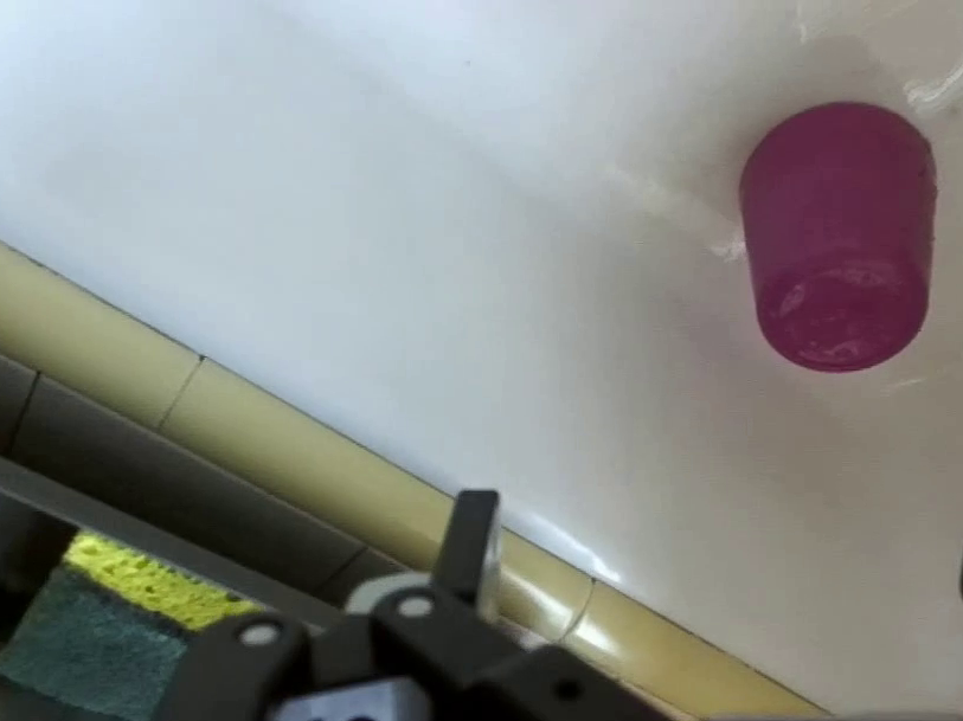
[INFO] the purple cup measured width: 2.5 inches
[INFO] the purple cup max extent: 4.1 inches
